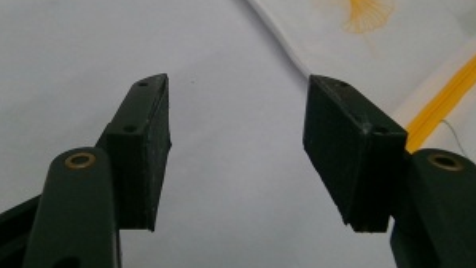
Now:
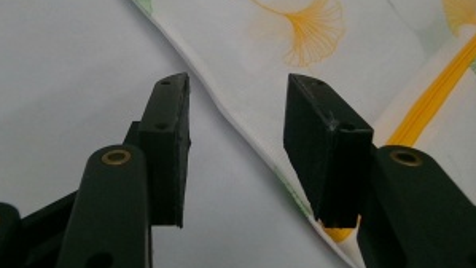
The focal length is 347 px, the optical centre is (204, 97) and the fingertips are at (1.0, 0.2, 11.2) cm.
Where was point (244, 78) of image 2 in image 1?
[311, 37]
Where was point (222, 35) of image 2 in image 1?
[292, 2]
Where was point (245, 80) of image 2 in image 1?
[312, 39]
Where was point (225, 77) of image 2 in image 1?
[296, 35]
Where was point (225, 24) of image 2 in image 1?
out of view
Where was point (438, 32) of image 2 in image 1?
out of view
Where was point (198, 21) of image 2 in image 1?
out of view
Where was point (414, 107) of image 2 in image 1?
[455, 77]
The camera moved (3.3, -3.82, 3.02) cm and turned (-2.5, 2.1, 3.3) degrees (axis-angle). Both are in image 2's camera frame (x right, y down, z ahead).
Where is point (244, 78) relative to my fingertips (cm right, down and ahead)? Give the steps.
In image 1: (311, 37)
Lens distortion: small
Without the rotation = (311, 37) rotated by (2.5, -2.1, -3.3) degrees = (294, 16)
Parallax in y = 16 - 78 = -62 px
Pixels from centre = 16 - 97 = -81 px
Depth = (focal length * move down - pixels from centre * move ahead) / parallax = (347 * (-3.82) - (-81) * 3.02) / (-62) = (-1325.54 - (-244.62)) / (-62) = -1080.92 / (-62) = 17.4 cm
Right of the camera = (x - centre x) * depth / focal length = (244 - 204) * 17.4 / 347 = 2.0 cm
Down from the camera = (y - centre y) * depth / focal length = (78 - 97) * 17.4 / 347 = -1.0 cm
Offset = (right, down, depth) - fingertips = (2.0, -1.0, 17.4) - (1.0, 0.2, 11.2) = (1.0, -1.2, 6.2) cm
Between the fingers? no
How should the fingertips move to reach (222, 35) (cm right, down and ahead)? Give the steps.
In image 1: (292, 2)
Lens distortion: small
Without the rotation = (292, 2) rotated by (2.5, -2.1, -3.3) degrees = (274, -18)
Parallax in y = -18 - 35 = -53 px
Pixels from centre = -18 - 97 = -115 px
Depth = (focal length * move down - pixels from centre * move ahead) / parallax = (347 * (-3.82) - (-115) * 3.02) / (-53) = (-1325.54 - (-347.3)) / (-53) = -978.24 / (-53) = 18.5 cm
Right of the camera = (x - centre x) * depth / focal length = (222 - 204) * 18.5 / 347 = 1.0 cm
Down from the camera = (y - centre y) * depth / focal length = (35 - 97) * 18.5 / 347 = -3.3 cm
Offset = (right, down, depth) - fingertips = (1.0, -3.3, 18.5) - (1.0, 0.2, 11.2) = (0.0, -3.5, 7.3) cm
Between the fingers? no
